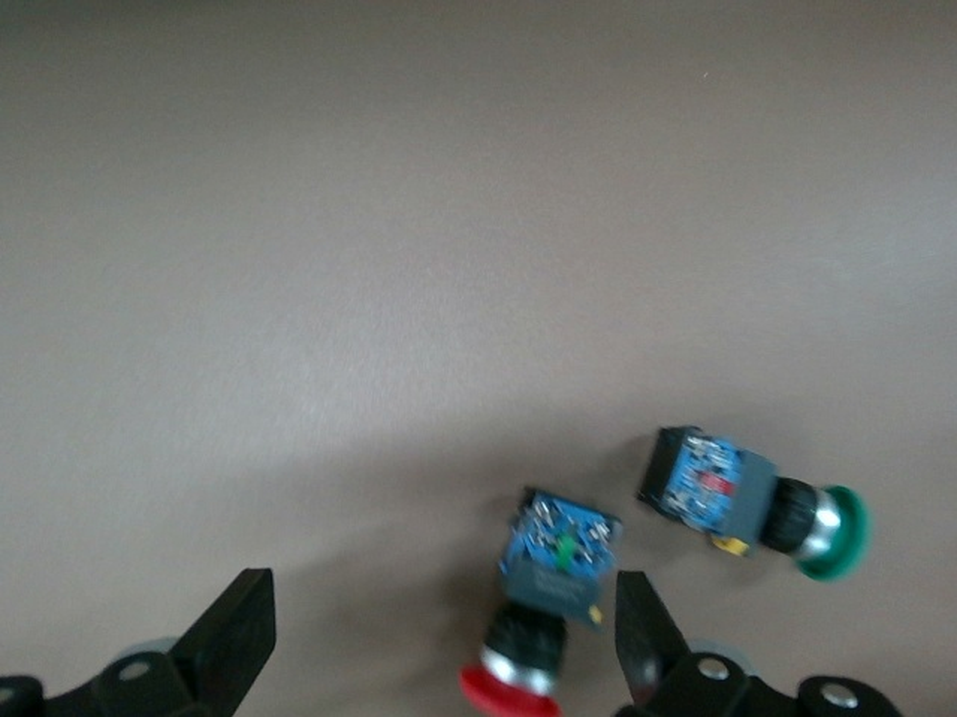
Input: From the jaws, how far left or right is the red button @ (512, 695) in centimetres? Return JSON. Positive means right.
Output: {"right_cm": 2.1}
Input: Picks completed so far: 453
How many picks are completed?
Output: 453 picks
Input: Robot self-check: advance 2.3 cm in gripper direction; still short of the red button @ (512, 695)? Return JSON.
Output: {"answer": true}
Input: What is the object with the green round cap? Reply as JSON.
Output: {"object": "push button switch"}
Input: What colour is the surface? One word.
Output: Grey
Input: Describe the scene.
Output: Two push button switches, one with a red cap and one with a green cap, lie on a plain, smooth greyish surface. Black gripper fingers reach in from the bottom left and bottom right. The rest of the surface is empty.
